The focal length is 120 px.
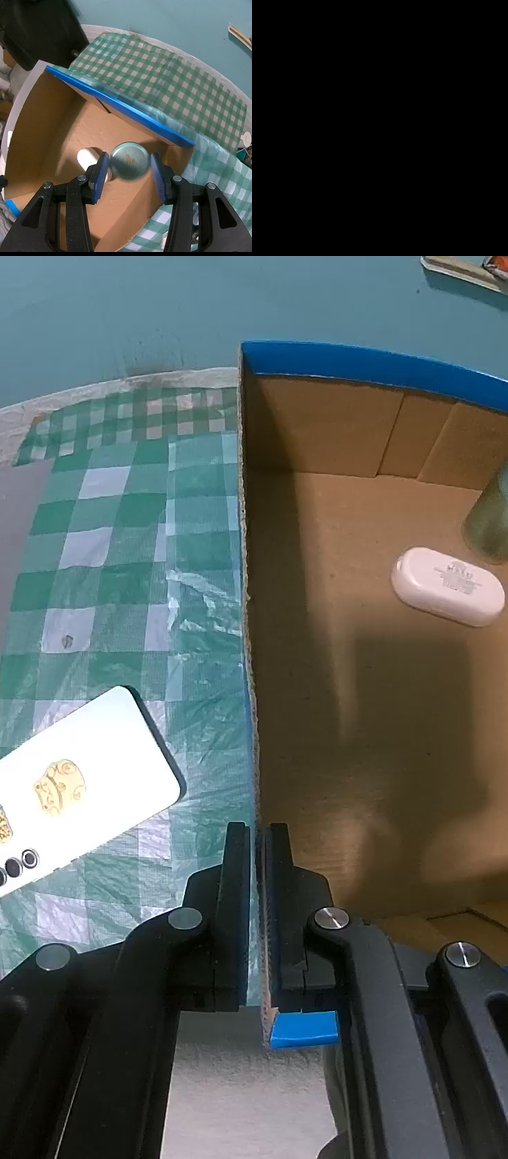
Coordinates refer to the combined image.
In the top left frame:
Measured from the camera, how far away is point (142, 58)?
2.058 ft

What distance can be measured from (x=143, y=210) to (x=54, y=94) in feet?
0.759

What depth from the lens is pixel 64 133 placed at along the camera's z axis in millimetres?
236

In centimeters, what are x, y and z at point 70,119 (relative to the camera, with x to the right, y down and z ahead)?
(-12.0, -1.4, 23.8)

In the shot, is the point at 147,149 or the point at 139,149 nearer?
the point at 139,149

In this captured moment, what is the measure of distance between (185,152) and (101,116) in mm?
169

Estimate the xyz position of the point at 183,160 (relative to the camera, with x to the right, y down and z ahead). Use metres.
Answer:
(0.057, 0.034, 0.107)

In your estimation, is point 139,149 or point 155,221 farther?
point 155,221

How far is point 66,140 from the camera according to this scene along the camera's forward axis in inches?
9.15

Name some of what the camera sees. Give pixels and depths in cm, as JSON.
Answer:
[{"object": "greenish translucent round jar", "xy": [130, 162], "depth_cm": 9.8}, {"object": "white oval case", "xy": [86, 158], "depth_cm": 19.4}]

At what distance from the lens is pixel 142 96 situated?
0.574m

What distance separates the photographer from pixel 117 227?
0.164m

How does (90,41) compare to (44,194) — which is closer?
(44,194)

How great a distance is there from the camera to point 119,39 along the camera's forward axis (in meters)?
0.658

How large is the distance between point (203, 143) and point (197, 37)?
54.8 cm

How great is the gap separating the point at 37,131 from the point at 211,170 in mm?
356

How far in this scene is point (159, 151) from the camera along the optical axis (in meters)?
0.207

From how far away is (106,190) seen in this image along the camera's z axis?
206 millimetres
